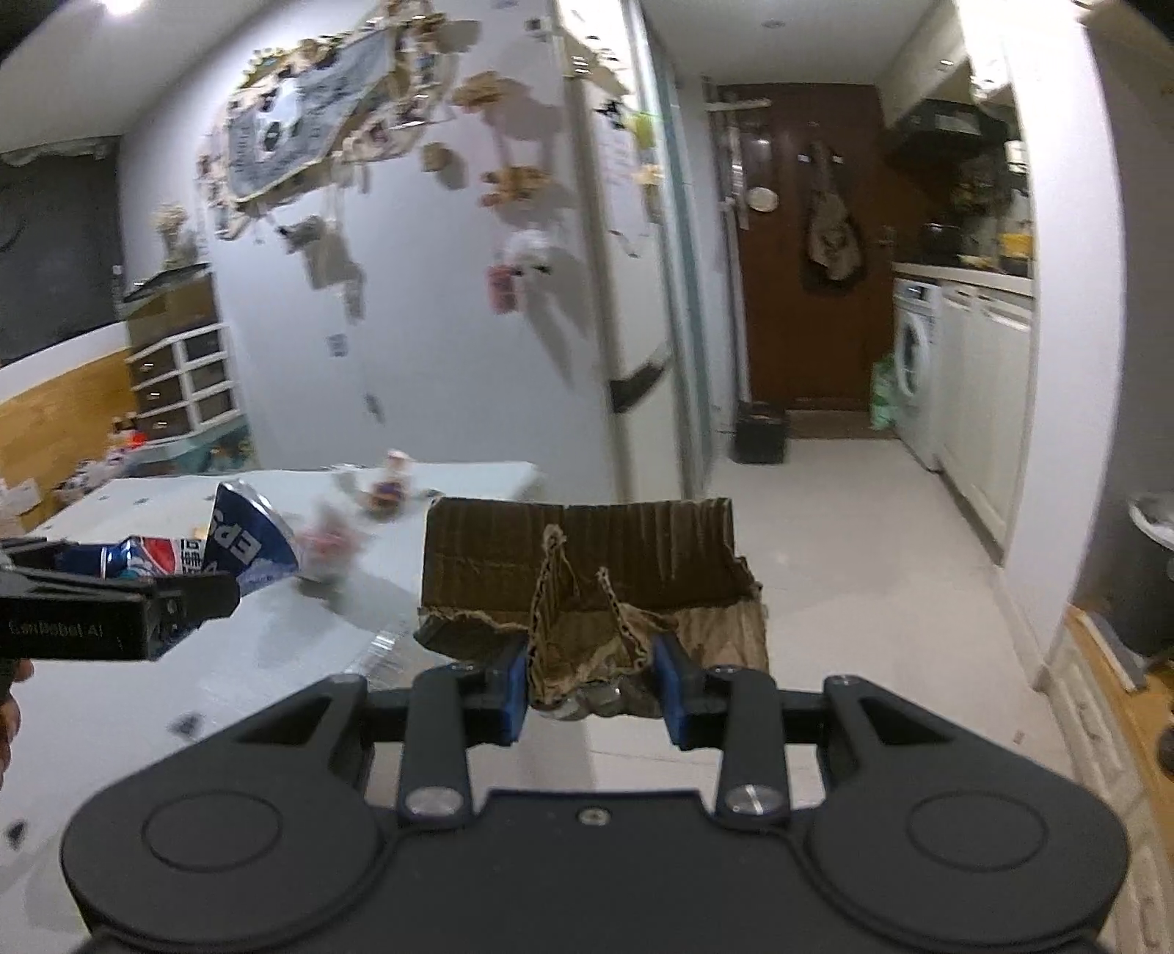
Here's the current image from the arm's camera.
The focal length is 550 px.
Question: Could you tell me the width of the black bin?
A) 0.26 m
B) 0.05 m
C) 0.15 m
D) 0.08 m
Answer: A

Question: what's the real distance the can at pixel (243, 547) to the washing machine at pixel (918, 368)
A) 1.14 m
B) 1.69 m
C) 2.50 m
Answer: C

Question: Out of the black bin and the can, which one is the farther away?
A) the can
B) the black bin
Answer: B

